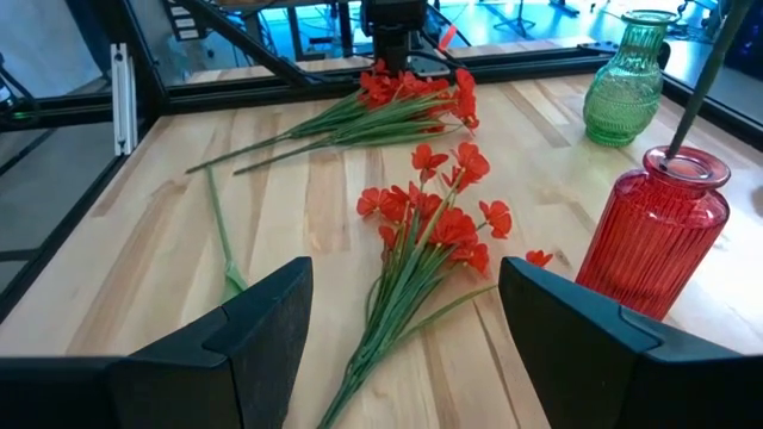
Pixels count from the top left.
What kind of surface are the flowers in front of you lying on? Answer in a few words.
A light wooden tabletop
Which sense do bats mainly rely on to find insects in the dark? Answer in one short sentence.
Many bats use their hearing, listening for the echoes of their own calls.
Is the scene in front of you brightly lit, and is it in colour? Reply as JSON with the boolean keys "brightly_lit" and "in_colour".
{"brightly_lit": true, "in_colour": true}
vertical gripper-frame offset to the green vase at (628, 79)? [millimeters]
up by 44
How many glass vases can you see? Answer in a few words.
Two glass vases
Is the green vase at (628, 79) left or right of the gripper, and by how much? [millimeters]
right by 248
